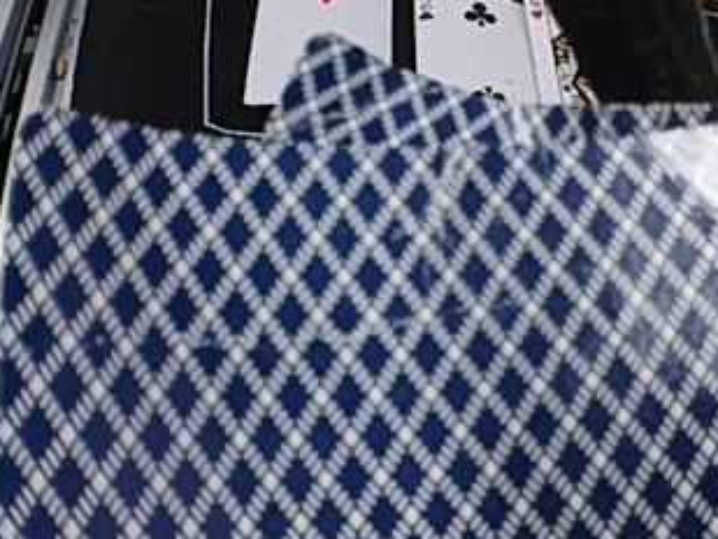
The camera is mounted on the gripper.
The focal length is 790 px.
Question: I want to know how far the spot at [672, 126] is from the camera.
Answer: Estimated at 6.3 cm.

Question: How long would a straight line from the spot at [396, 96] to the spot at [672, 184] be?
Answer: Somewhere around 2.4 cm.

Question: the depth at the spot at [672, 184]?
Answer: 6.2 cm, roughly.

